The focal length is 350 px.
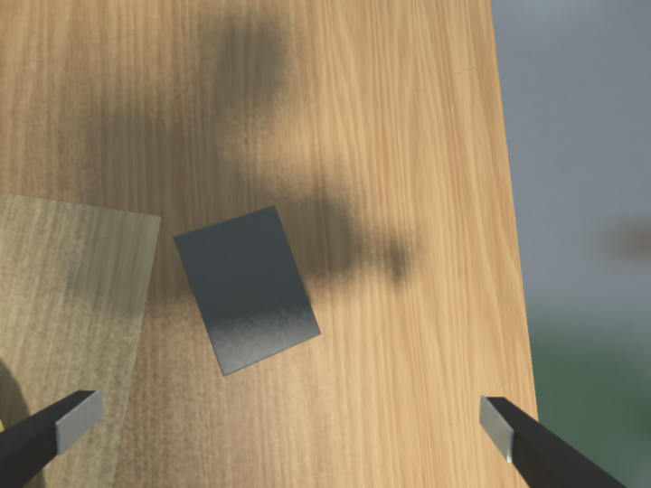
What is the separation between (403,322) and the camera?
188 mm

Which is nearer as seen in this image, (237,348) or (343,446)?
(237,348)

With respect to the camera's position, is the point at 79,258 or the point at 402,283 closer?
the point at 79,258

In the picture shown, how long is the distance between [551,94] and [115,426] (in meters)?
1.404

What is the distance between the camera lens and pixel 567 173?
1114mm

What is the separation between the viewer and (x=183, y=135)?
0.549 ft

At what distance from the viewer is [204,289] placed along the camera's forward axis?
137 millimetres

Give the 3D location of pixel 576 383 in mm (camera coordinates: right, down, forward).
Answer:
(761, 423, 1047)

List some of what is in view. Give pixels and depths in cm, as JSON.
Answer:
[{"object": "block", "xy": [247, 288], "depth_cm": 14.1}]

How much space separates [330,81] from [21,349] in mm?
190

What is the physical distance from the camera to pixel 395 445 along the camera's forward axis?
18.0 cm

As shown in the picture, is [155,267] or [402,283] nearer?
[155,267]

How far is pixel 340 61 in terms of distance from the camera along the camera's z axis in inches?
7.57

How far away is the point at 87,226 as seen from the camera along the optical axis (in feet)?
0.501

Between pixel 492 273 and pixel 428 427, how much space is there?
94 mm

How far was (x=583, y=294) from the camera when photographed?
1086mm

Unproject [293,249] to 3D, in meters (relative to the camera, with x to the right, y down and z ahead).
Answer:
(-0.016, 0.003, 0.176)

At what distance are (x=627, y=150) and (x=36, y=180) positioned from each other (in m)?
1.591
